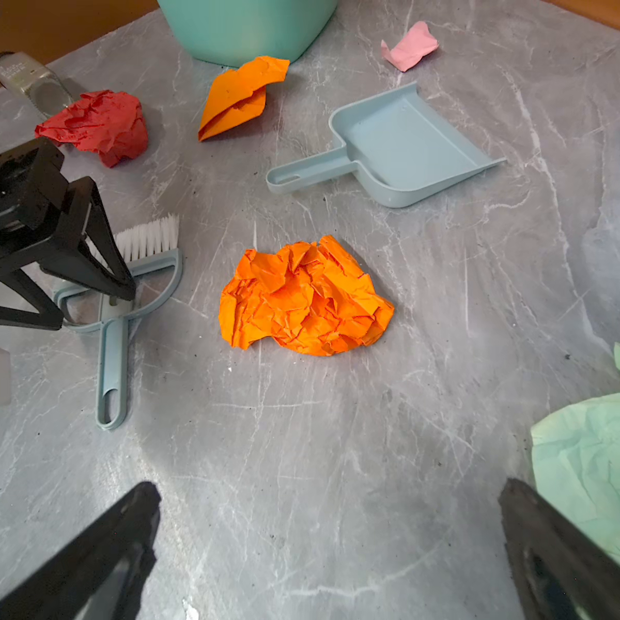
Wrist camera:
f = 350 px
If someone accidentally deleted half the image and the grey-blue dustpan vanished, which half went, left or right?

right

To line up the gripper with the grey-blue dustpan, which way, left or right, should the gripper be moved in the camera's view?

right

